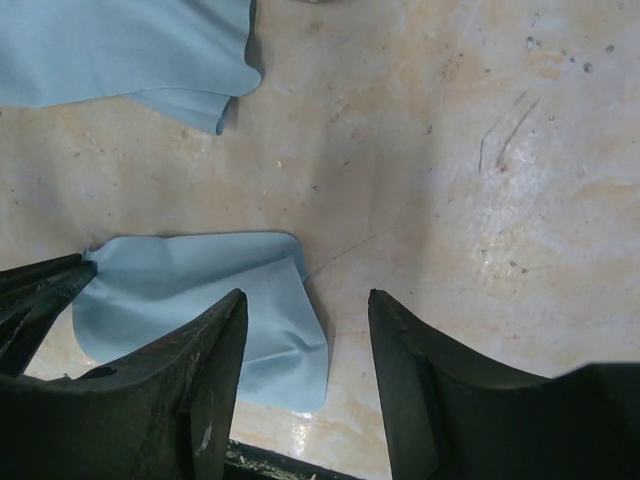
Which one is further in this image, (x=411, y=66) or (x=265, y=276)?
(x=265, y=276)

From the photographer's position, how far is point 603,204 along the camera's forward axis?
143mm

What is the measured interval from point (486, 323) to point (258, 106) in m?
0.133

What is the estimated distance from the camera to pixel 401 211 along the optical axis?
0.161 m

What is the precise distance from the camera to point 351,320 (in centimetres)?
18.3

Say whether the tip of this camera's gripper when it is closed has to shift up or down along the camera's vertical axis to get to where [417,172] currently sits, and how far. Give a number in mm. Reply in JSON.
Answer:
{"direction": "up", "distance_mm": 48}

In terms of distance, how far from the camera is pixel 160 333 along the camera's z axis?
0.676 feet

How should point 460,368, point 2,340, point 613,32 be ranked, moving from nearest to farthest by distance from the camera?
point 460,368 → point 613,32 → point 2,340

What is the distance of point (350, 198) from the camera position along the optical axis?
0.164 m

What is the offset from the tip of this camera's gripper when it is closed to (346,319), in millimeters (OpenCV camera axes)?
(16, 15, 34)

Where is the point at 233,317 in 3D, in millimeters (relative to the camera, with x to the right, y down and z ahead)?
(-26, 23, 119)

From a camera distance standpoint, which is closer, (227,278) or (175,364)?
(175,364)

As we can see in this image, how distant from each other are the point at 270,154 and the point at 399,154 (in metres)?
0.053

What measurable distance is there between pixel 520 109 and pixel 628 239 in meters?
0.064

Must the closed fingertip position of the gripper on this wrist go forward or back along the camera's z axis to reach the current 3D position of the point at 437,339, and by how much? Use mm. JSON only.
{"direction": "back", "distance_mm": 54}

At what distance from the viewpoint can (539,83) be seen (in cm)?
13.5

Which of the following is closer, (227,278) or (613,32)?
(613,32)

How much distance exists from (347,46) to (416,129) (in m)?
0.040

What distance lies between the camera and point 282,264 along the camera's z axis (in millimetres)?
181

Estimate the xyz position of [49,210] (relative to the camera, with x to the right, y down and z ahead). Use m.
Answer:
(-0.140, -0.017, 0.201)

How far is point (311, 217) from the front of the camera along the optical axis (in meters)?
0.170

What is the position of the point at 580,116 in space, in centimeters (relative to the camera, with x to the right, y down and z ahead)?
(9.1, -4.4, 13.6)

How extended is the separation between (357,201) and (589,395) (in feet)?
0.434

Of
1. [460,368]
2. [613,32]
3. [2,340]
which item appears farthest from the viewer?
[2,340]

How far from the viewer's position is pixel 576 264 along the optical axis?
0.152 meters

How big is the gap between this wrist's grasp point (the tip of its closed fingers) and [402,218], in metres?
0.050

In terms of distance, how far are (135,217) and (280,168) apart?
80mm
